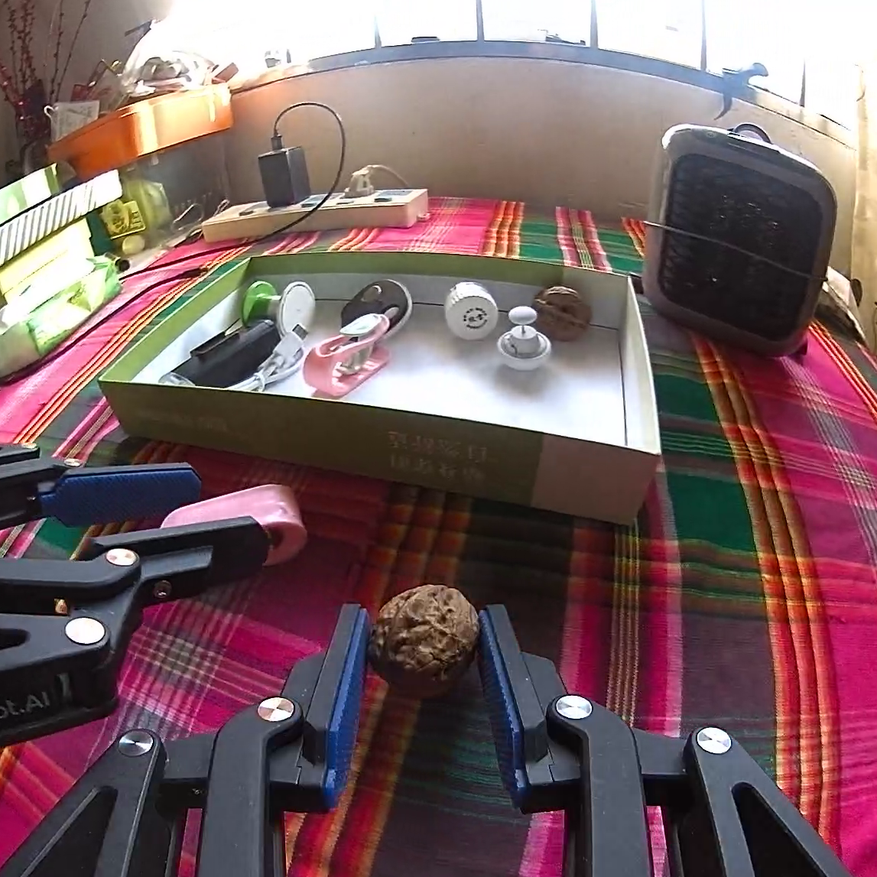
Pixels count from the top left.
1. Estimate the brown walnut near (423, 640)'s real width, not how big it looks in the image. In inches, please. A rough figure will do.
1 in
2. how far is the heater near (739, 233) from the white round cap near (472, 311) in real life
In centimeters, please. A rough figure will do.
Best guess: 17 cm.
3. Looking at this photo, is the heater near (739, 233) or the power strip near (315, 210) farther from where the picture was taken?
I'd go with the power strip.
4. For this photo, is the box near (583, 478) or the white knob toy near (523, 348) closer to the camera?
The box is closer to the camera.
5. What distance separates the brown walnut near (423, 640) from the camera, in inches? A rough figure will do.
Estimated at 4 in.
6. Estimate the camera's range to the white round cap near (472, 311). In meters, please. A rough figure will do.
Around 0.22 m.
